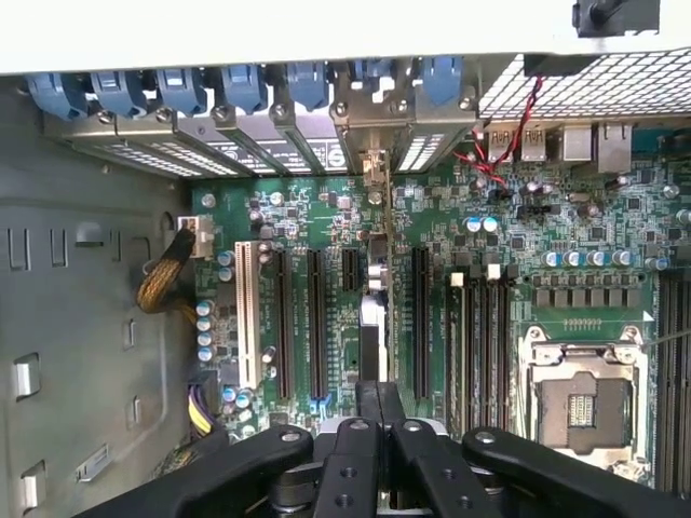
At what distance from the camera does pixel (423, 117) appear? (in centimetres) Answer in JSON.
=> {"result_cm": 14.0}
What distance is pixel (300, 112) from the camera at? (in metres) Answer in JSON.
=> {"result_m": 0.142}
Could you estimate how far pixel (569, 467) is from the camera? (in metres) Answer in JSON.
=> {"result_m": 0.094}
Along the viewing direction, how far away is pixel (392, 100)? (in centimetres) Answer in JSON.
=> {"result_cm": 14.1}
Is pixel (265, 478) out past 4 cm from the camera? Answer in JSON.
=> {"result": true}
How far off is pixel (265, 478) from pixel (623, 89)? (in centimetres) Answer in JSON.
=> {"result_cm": 19.1}
